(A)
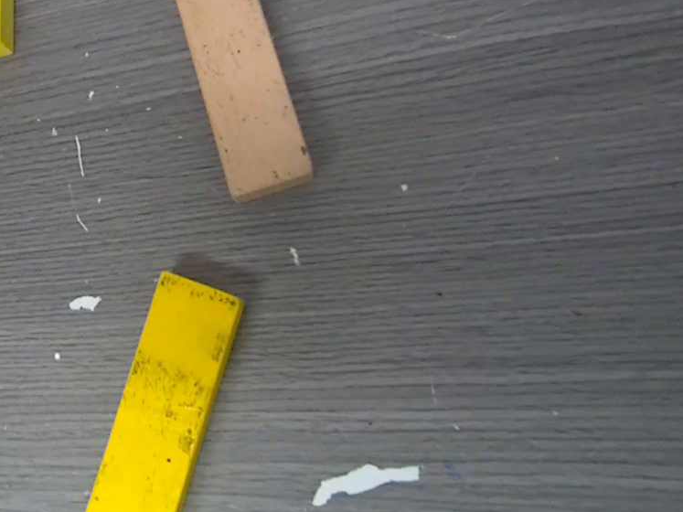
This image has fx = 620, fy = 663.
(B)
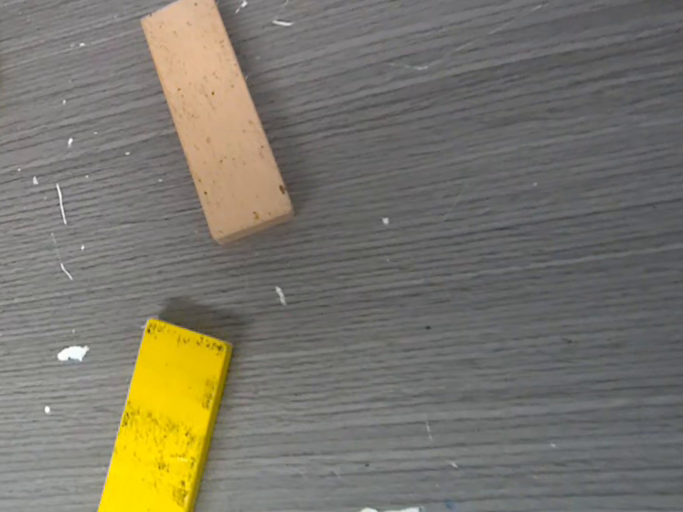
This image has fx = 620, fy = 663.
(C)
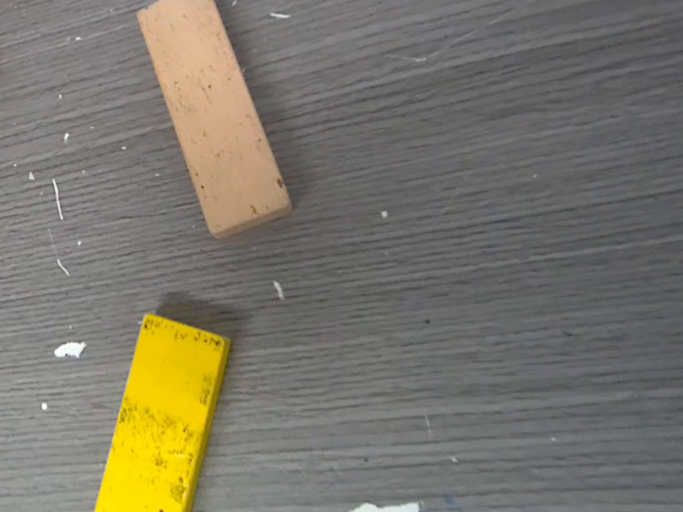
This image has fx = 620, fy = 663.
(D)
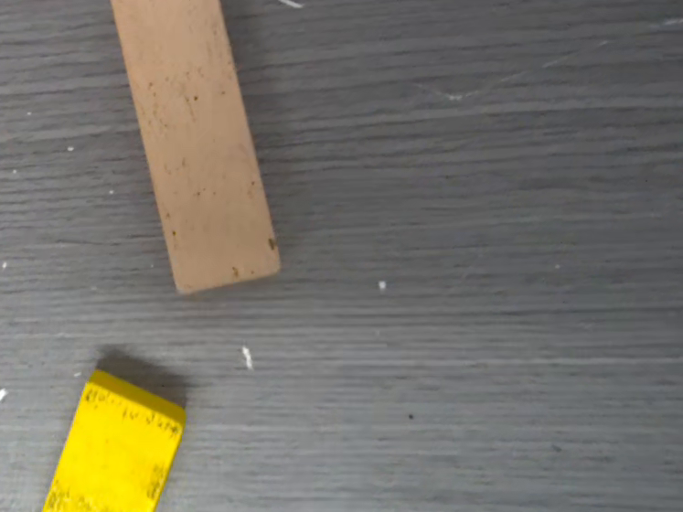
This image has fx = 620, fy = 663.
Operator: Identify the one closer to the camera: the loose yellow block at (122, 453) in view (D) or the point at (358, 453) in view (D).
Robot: the loose yellow block at (122, 453) in view (D)
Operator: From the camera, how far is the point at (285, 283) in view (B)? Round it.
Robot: Roughly 23 cm.
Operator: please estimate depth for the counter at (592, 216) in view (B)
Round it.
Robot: Close to 23 cm.
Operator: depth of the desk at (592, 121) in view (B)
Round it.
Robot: 23 cm or so.
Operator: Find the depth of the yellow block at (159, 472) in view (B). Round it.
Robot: Somewhere near 21 cm.
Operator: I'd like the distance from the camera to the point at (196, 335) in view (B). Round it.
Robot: I'd estimate 21 cm.
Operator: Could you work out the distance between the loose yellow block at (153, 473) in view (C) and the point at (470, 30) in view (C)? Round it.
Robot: Straight line: 18 cm.
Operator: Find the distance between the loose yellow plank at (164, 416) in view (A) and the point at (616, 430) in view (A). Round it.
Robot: 14 cm or so.
